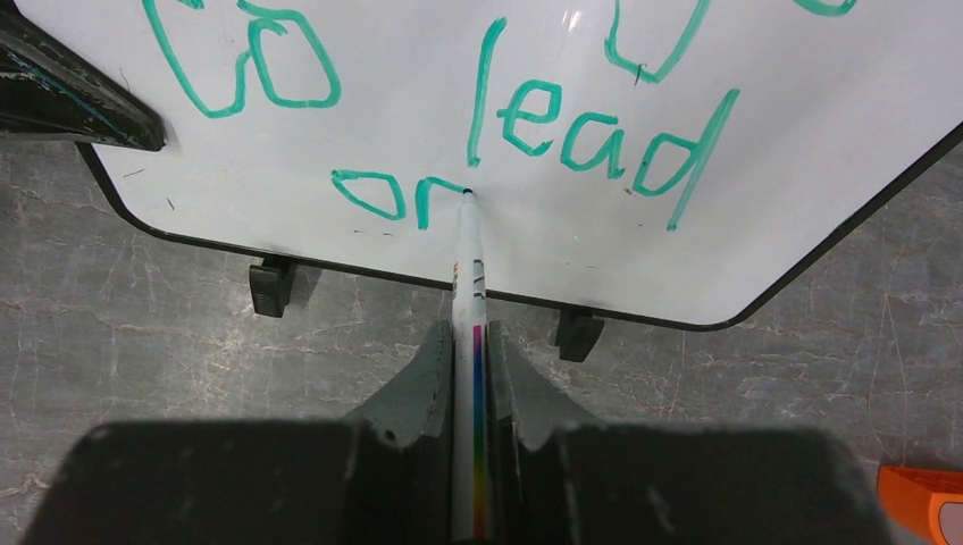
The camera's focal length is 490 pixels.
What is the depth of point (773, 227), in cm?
18.8
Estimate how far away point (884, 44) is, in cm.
13.3
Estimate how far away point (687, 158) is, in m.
0.17
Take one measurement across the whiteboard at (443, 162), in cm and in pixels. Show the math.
True size ≈ 29.4 cm
Edges: (102, 162), (912, 162)
Apparent size = 912 - 102 = 810 px
